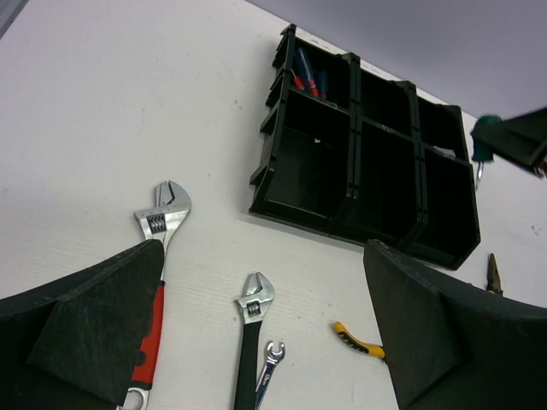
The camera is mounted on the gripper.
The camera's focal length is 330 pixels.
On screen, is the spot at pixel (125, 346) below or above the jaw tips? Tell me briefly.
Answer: The spot at pixel (125, 346) appears below the jaw tips in the picture.
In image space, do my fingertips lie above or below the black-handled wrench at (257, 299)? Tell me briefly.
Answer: The fingertips appear above the black-handled wrench at (257, 299) in the 2D image.
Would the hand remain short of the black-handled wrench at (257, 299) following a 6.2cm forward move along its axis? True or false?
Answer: True.
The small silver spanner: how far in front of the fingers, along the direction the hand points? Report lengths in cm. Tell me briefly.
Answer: Something like 3.2cm.
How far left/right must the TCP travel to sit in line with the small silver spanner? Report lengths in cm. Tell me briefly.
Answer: 0.5cm to the right.
